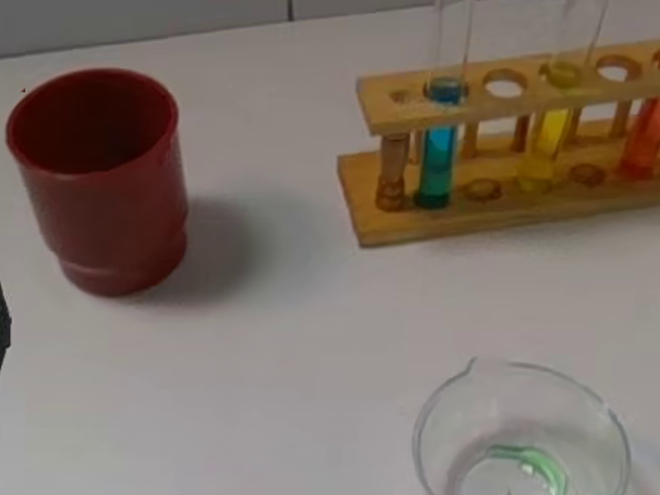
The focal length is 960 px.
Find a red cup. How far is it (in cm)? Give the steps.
Pixel: (95, 121)
Opposite edges: (72, 73), (152, 284)
Apparent size = sqrt((152 - 72)^2 + (284 - 73)^2) = 226 px
Real size ≈ 11.2 cm
Distance from the camera = focal length * real size / apparent size = 960 * 11.2 / 226 = 47.6 cm
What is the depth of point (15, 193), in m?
0.55
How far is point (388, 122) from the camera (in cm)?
45.3
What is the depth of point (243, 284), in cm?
50.5
